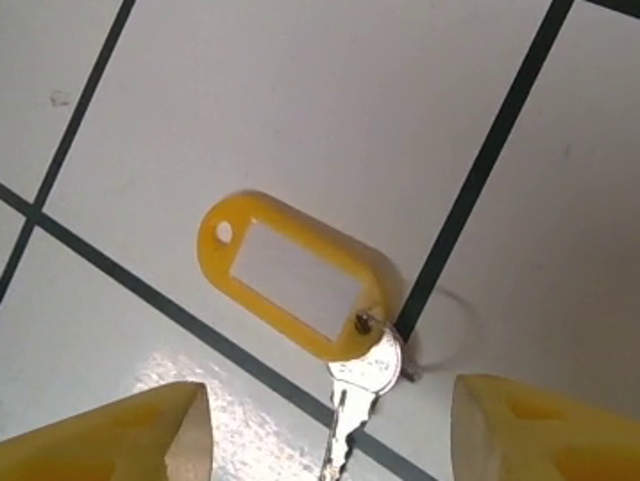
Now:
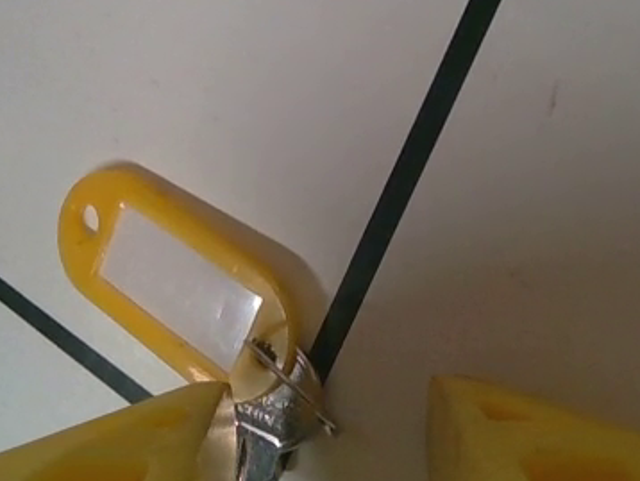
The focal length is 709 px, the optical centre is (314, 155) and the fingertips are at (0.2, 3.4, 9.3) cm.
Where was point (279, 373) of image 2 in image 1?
[372, 340]
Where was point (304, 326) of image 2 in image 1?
[391, 305]
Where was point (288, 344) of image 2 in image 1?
[380, 318]
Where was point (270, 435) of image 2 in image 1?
[362, 388]
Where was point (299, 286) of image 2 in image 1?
[387, 276]
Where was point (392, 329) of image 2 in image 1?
[461, 306]
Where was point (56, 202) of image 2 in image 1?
[196, 220]
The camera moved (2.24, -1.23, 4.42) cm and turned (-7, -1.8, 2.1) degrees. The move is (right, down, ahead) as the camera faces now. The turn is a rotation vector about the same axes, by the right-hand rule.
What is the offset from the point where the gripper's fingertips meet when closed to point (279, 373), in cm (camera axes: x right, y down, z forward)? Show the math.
In image 1: (372, 340)
Lens distortion: small
Without the rotation = (372, 340) rotated by (7, 1.8, -2.1) degrees = (398, 248)
Disparity in y = 248 - 373 = -125 px
Pixels from centre = 248 - 155 = 93 px
Depth = (focal length × move down - pixels from centre × move ahead) / disparity = (709 × (-1.23) - 93 × 4.42) / (-125) = (-872.07 - 411.06) / (-125) = -1283.13 / (-125) = 10.3 cm
Right of the camera = (x - centre x) × depth / focal length = (279 - 314) × 10.3 / 709 = -0.5 cm
Down from the camera = (y - centre y) × depth / focal length = (373 - 155) × 10.3 / 709 = 3.2 cm
From the fingertips = (right, down, depth) - fingertips = (-0.5, 3.2, 10.3) - (0.2, 3.4, 9.3) = (-0.7, -0.2, 1.0) cm
If I closed now, would that point be between the fingertips? maybe
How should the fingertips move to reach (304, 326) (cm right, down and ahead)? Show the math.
In image 1: (391, 305)
Lens distortion: small
Without the rotation = (391, 305) rotated by (7, 1.8, -2.1) degrees = (416, 214)
Disparity in x = 416 - 304 = 112 px
Pixels from centre = 416 - 314 = 102 px
Depth = (focal length × move right - pixels from centre × move ahead) / disparity = (709 × 2.24 - 102 × 4.42) / 112 = (1588.16 - 450.84) / 112 = 1137.32 / 112 = 10.2 cm
Right of the camera = (x - centre x) × depth / focal length = (304 - 314) × 10.2 / 709 = -0.1 cm
Down from the camera = (y - centre y) × depth / focal length = (326 - 155) × 10.2 / 709 = 2.5 cm
From the fingertips = (right, down, depth) - fingertips = (-0.1, 2.5, 10.2) - (0.2, 3.4, 9.3) = (-0.3, -0.9, 0.9) cm
If I closed now, would that point be between the fingertips? maybe
